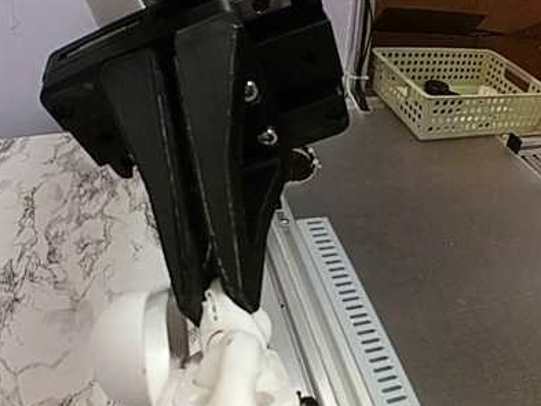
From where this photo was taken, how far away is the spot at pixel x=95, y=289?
Estimated at 442 millimeters.
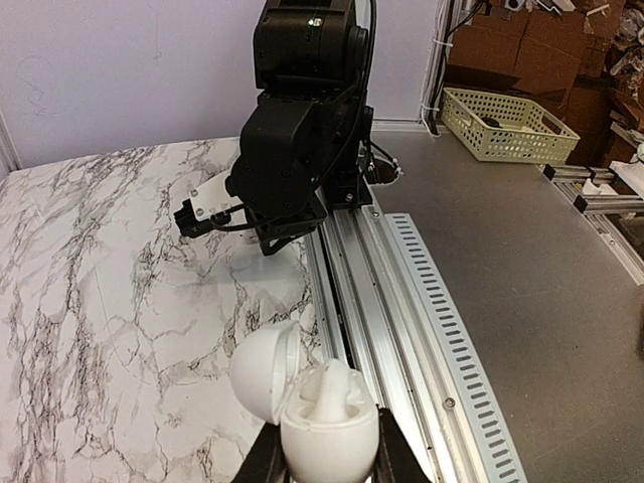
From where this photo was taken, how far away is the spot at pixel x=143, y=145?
Estimated at 653 millimeters.
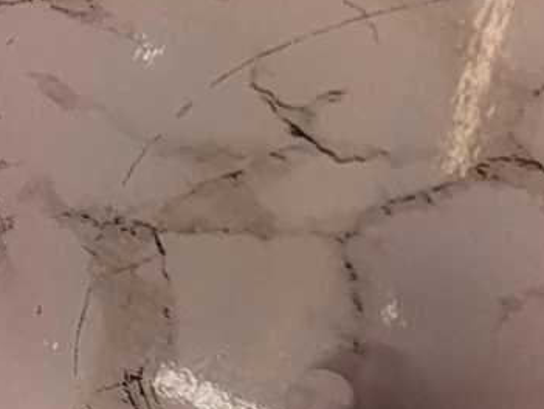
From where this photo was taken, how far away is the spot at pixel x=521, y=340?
Estimated at 90 millimeters.
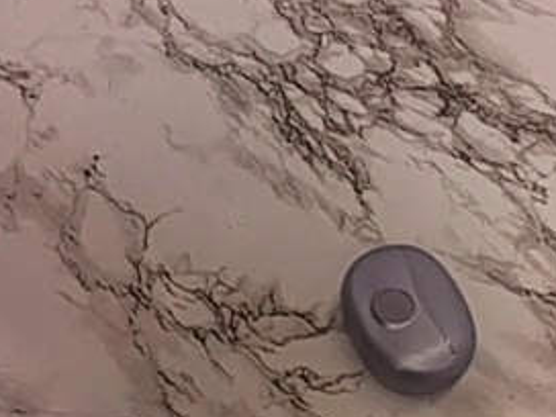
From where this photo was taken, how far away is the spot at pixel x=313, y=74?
Estimated at 386 millimeters.
